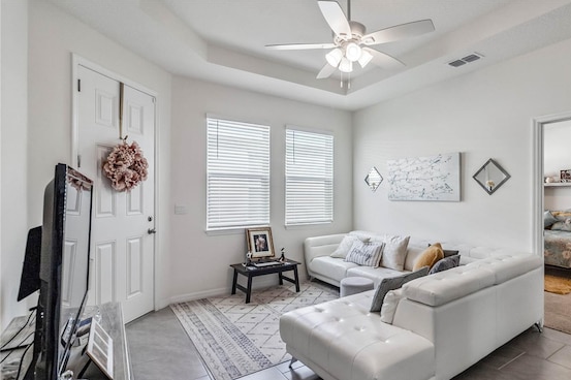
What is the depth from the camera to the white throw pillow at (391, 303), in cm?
227.1
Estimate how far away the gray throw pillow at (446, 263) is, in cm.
272.5
